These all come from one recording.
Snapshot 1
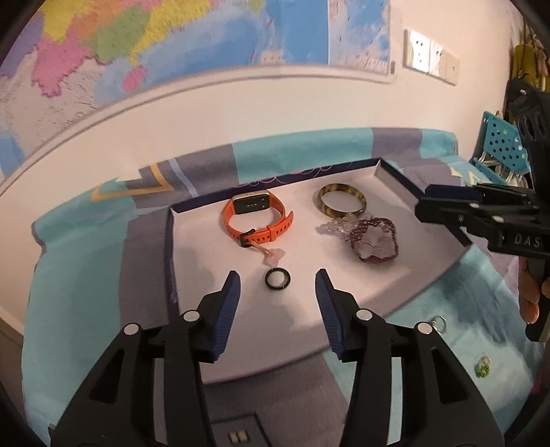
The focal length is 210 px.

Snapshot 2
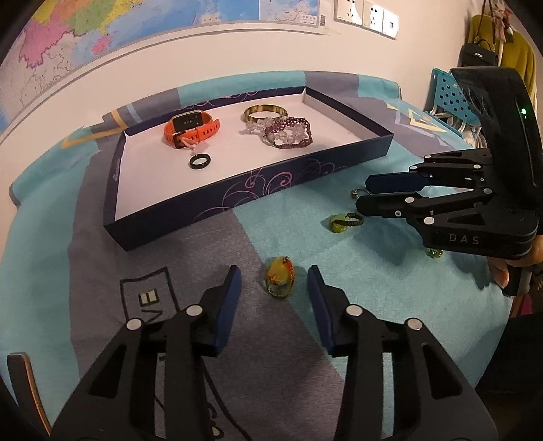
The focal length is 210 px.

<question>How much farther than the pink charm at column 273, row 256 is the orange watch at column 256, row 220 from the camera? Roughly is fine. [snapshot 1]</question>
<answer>About 42 mm</answer>
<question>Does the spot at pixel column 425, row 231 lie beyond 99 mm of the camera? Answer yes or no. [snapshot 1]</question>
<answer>Yes</answer>
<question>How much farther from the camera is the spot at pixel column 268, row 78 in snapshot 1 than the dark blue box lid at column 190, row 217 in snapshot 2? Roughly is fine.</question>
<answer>99 mm</answer>
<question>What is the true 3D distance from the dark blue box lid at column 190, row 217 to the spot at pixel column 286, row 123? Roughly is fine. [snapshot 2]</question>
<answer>About 166 mm</answer>
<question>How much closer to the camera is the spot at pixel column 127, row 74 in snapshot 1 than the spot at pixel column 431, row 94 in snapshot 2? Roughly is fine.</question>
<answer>421 mm</answer>
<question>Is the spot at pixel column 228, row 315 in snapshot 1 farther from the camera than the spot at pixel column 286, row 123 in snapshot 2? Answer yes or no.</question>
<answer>No</answer>
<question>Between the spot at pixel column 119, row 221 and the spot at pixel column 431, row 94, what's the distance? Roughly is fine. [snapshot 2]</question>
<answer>About 1076 mm</answer>
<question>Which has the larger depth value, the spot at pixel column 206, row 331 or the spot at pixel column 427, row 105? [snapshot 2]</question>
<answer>The spot at pixel column 427, row 105</answer>
